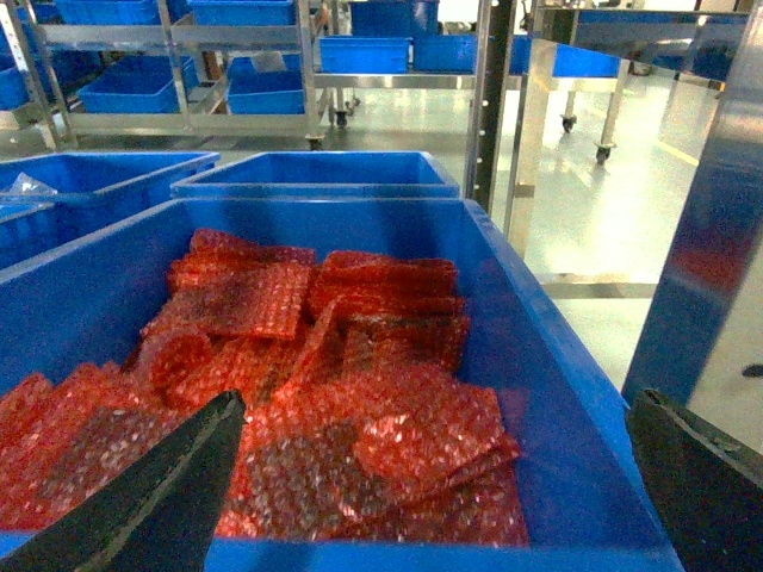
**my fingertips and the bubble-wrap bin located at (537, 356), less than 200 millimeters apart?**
yes

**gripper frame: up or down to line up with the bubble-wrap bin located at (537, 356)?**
down

